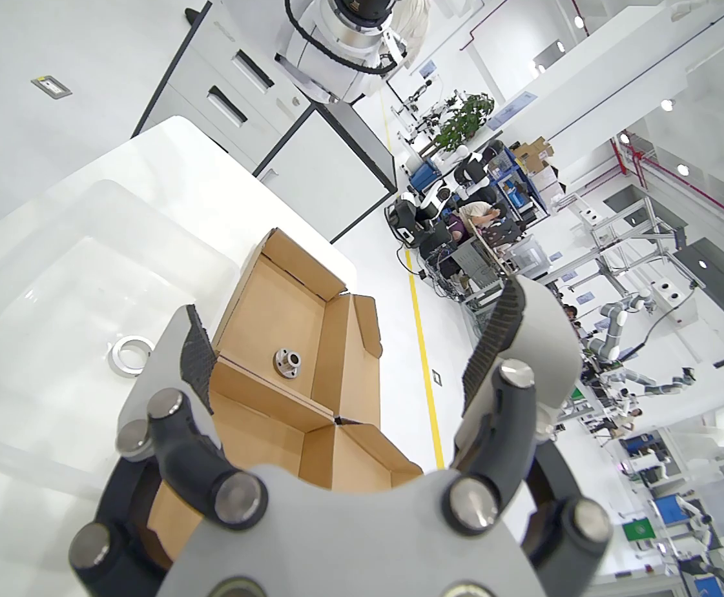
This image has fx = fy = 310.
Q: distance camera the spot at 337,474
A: The spot at 337,474 sits 44.1 cm from the camera.
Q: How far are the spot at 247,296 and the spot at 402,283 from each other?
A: The straight-line distance between the spot at 247,296 and the spot at 402,283 is 269.2 cm.
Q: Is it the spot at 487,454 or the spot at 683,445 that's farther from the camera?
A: Comparing the spot at 487,454 with the spot at 683,445, the object at greater depth is the spot at 683,445.
